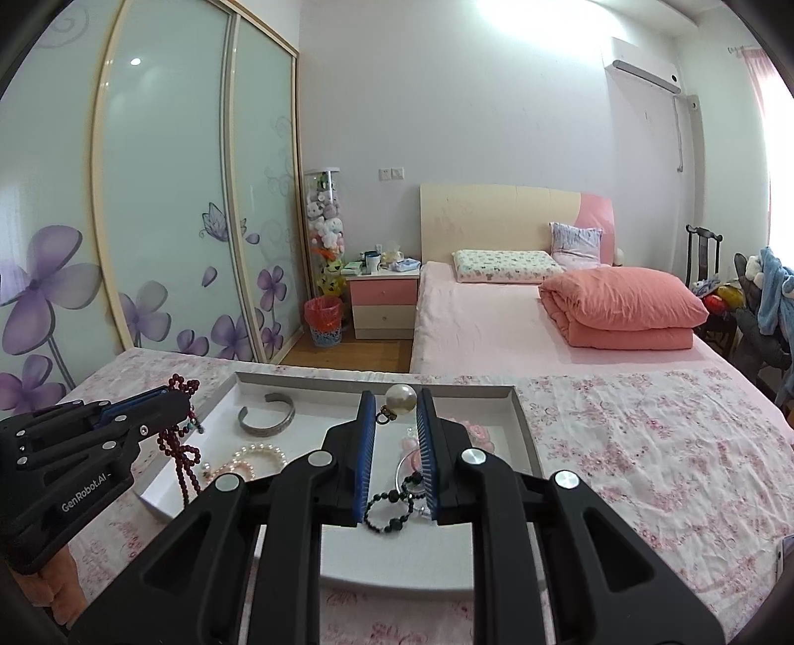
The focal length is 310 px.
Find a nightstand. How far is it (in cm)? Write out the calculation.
Pixel: (384, 296)
Opposite edges: (383, 268), (383, 338)
Size in pixels = 338 − 268 = 70 px
Real size ≈ 46.8 cm
Depth = focal length × real size / size in pixels = 310 × 46.8 / 70 = 207.3 cm
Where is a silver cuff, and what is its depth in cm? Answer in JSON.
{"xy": [274, 397], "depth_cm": 33.5}
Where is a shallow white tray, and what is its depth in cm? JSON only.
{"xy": [428, 556], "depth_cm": 16.7}
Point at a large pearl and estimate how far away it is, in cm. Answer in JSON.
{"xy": [401, 397], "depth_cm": 12.3}
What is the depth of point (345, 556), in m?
0.168
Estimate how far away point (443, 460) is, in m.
0.079
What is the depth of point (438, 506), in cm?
6.5
